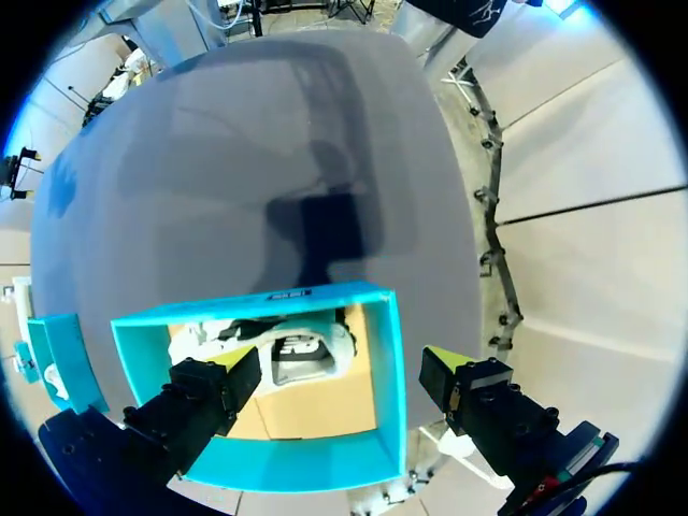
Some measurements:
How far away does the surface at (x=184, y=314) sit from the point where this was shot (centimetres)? Approximately 20.6 cm
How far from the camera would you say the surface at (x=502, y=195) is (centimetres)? Approximately 109.4 cm
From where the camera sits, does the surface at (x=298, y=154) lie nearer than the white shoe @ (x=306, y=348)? Nope
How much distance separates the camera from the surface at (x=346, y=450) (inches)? Approximately 11.8 in
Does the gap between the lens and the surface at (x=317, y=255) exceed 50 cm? Nope
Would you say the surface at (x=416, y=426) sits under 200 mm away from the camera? Nope
